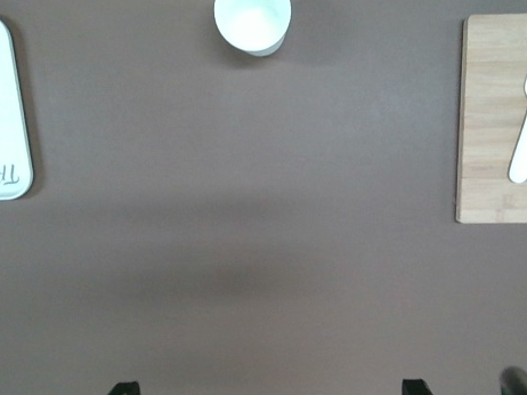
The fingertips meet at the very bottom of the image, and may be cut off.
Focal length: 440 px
Q1. Shift needed to aim at the cup, excluding any forward motion (cm)? No need to be exact.
A1. Left: 4 centimetres; up: 27 centimetres.

Q2. find the forward offset of the cup from the fingertips along the gripper's axis
Use cm. No need to be exact.
A2. 35 centimetres.

